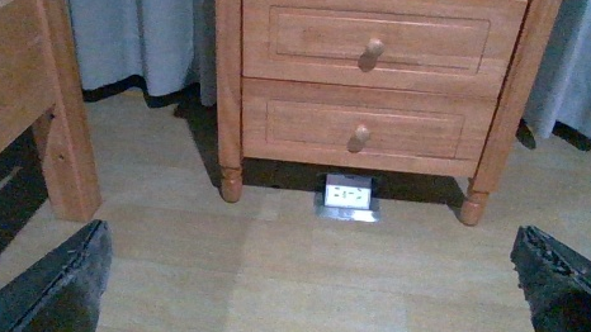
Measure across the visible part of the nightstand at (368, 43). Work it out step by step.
Real size ≈ 44.8 cm
Edges: (217, 29), (540, 61)
Size in pixels = sqrt((540 - 217)^2 + (61 - 29)^2) = 325 px
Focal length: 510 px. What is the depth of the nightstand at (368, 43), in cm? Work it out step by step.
Depth = focal length * real size / size in pixels = 510 * 44.8 / 325 = 70.3 cm
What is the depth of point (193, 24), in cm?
110.8
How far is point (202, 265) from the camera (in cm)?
78.3
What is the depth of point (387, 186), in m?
0.960
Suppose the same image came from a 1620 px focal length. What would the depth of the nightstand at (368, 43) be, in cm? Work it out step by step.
Depth = focal length * real size / size in pixels = 1620 * 44.8 / 325 = 223.3 cm
